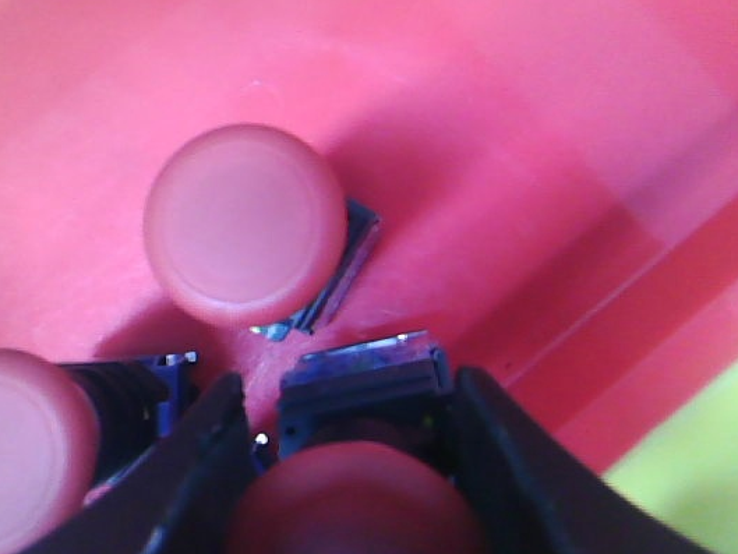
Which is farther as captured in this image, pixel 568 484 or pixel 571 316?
pixel 571 316

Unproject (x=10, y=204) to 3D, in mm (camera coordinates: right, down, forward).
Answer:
(-109, -22, 206)

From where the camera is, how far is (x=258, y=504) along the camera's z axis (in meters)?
0.093

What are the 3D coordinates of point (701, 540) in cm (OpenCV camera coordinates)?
(8.8, 7.0, 18.9)

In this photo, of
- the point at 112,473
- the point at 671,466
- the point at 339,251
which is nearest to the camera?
the point at 339,251

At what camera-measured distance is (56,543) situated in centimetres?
7.0

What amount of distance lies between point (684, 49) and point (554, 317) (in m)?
0.086

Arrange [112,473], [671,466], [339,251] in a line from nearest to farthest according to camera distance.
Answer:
1. [339,251]
2. [112,473]
3. [671,466]

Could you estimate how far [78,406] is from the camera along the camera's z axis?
12.5 cm

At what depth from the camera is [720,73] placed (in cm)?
19.5

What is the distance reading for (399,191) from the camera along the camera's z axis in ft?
0.653

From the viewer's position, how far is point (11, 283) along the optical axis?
0.204m

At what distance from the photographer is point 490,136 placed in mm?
199

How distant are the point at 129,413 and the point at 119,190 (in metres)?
0.078

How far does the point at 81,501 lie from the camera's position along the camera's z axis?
122 mm

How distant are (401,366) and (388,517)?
3.6cm

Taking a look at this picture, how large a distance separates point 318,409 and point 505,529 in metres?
0.040

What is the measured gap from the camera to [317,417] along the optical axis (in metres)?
0.117

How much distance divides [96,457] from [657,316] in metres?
0.132

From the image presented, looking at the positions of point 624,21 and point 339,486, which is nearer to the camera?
point 339,486

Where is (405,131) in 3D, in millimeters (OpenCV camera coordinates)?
(11, -43, 200)

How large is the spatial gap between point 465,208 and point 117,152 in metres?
0.106

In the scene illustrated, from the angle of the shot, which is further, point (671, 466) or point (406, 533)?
point (671, 466)
